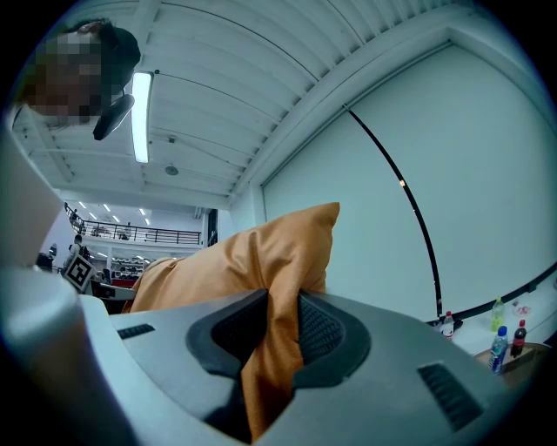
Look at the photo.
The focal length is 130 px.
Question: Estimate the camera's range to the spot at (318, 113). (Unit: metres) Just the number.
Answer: 1.230

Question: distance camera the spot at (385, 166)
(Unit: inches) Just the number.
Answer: 33.2

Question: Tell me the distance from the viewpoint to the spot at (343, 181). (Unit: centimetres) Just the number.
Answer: 115.5

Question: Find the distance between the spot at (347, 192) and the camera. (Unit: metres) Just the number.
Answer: 1.116

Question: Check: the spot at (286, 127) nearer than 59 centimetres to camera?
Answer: no

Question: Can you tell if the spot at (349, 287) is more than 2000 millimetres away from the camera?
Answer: no

